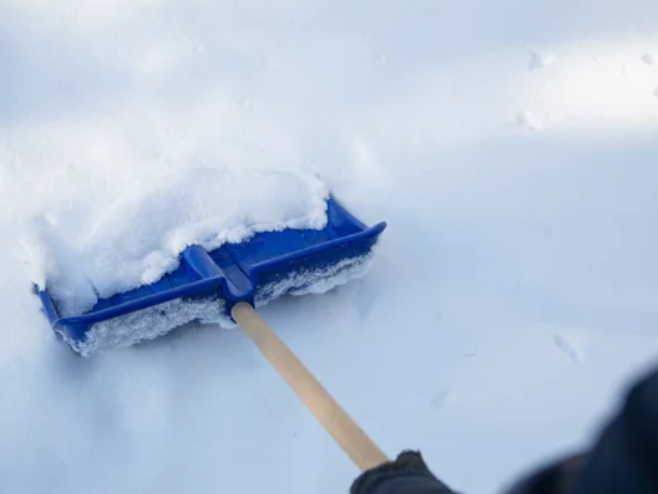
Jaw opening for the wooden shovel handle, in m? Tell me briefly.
Probably around 0.03 meters.
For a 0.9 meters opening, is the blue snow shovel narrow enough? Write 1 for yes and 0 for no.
1
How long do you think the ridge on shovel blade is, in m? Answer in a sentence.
My estimate is 0.50 meters.
